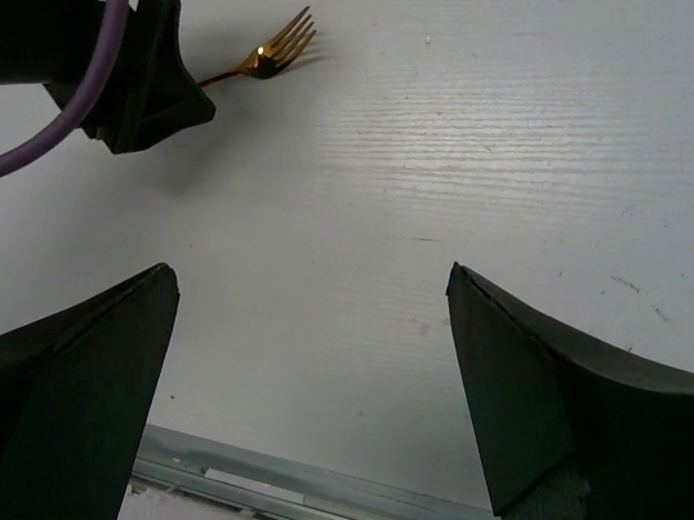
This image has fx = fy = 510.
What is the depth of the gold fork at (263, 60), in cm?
37.5
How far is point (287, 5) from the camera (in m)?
0.362
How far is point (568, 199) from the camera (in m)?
0.295
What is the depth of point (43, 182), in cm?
42.2
